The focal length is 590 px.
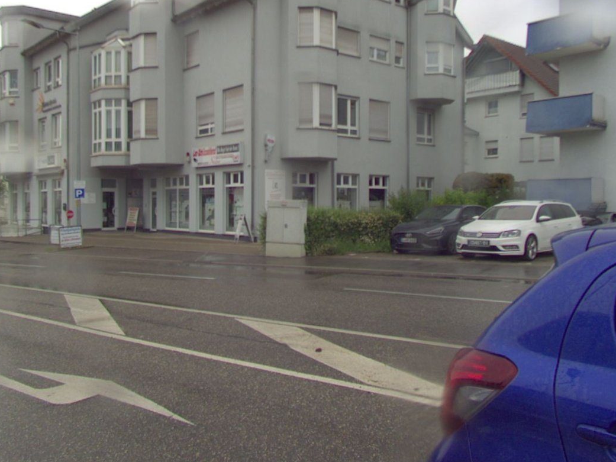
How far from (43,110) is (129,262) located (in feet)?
57.4

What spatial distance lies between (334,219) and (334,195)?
7327mm

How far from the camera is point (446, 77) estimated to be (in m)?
27.6

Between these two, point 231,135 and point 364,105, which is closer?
point 231,135

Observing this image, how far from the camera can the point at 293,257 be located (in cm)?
1635

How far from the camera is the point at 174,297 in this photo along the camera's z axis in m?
9.66

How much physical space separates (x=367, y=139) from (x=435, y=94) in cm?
412

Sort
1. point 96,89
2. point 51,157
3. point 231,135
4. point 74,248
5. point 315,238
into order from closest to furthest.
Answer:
point 315,238
point 74,248
point 231,135
point 96,89
point 51,157

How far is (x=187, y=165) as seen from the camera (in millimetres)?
25399

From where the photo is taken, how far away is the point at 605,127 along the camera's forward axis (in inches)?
801

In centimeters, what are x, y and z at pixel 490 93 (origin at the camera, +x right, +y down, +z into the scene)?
(1199, -889, 4023)

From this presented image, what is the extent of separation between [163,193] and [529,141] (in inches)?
960

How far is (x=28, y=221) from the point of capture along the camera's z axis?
3241 cm

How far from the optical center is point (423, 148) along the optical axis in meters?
28.7

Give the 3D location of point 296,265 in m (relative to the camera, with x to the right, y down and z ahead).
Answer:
(-0.33, 0.91, 16.30)

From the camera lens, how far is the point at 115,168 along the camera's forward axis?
27361 millimetres

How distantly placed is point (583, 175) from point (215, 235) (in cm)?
1358

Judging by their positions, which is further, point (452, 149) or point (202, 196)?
point (452, 149)

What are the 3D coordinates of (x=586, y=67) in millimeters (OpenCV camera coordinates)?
(9360, -5400, 20762)

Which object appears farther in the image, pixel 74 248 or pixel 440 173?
pixel 440 173

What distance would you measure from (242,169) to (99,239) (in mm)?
8100

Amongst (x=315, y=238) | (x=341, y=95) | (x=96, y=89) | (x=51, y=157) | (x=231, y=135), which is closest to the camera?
(x=315, y=238)

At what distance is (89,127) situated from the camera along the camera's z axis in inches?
1093
